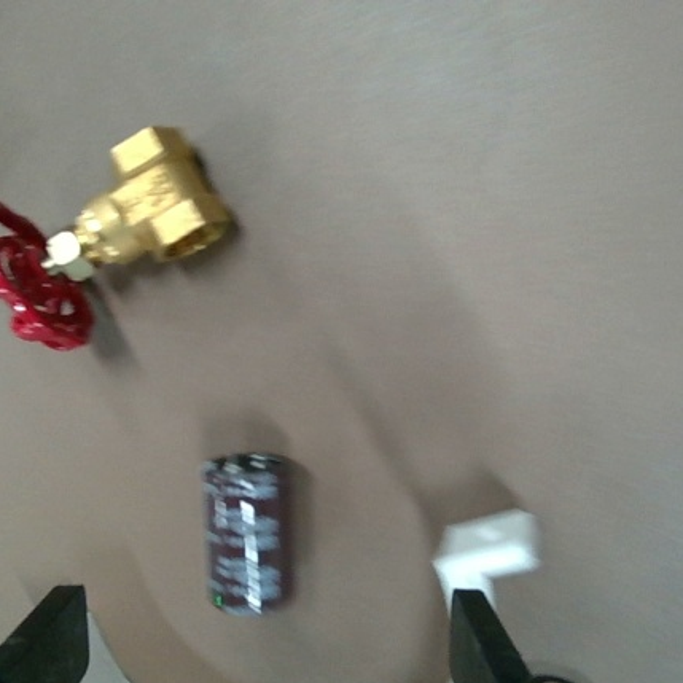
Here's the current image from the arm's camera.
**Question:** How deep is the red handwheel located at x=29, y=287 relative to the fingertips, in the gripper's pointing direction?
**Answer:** Roughly 3.2cm

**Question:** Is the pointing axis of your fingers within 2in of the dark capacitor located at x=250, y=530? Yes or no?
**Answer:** Yes

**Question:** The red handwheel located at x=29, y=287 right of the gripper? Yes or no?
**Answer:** No

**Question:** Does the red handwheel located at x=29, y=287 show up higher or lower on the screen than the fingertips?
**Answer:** Higher

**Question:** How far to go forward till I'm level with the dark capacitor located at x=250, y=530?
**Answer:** Roughly 3.1cm

